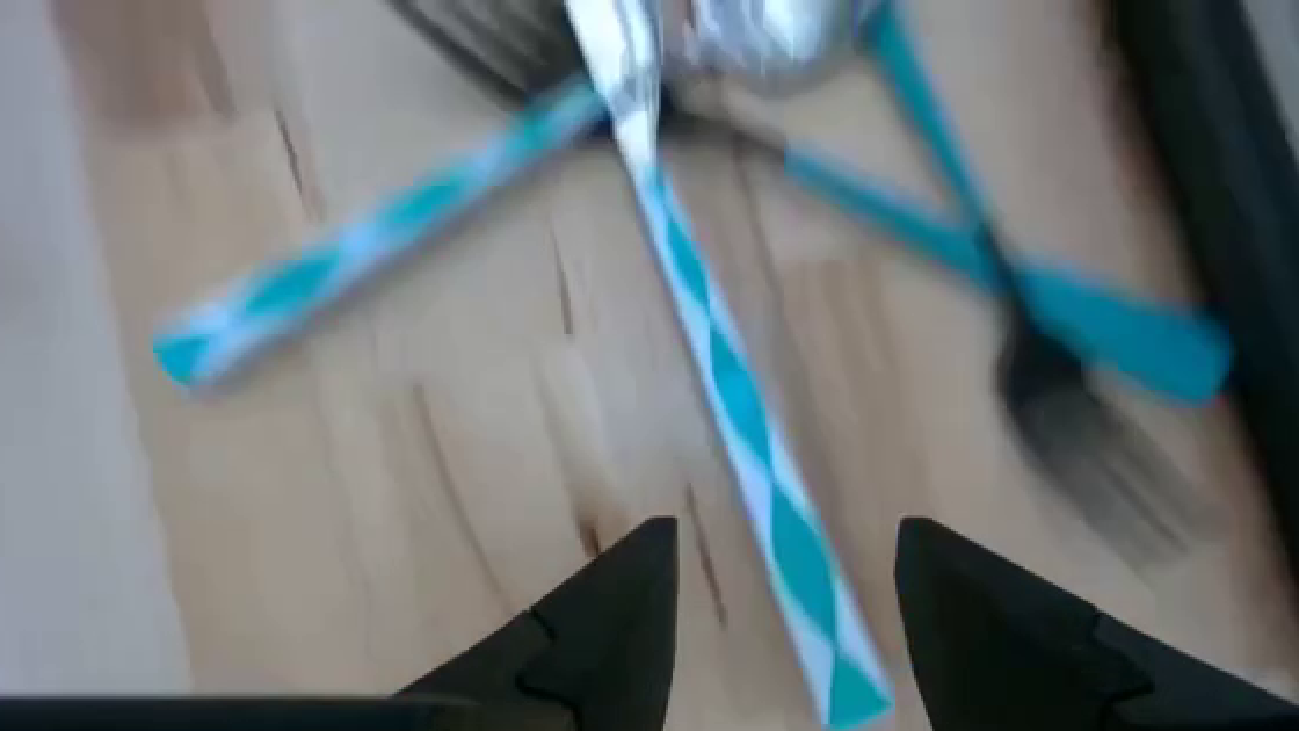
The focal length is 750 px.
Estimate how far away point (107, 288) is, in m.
0.148
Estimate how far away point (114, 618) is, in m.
0.141
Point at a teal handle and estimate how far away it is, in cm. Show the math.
Location: (279, 298)
Edge pixels: (166, 368), (600, 99)
Span in pixels = √((600 − 166)² + (368 − 99)²) = 511 px
Real span ≈ 9.8 cm
Distance from the camera = focal length × real span ÷ span in pixels = 750 × 9.8 ÷ 511 = 14.4 cm
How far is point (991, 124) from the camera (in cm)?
17.4
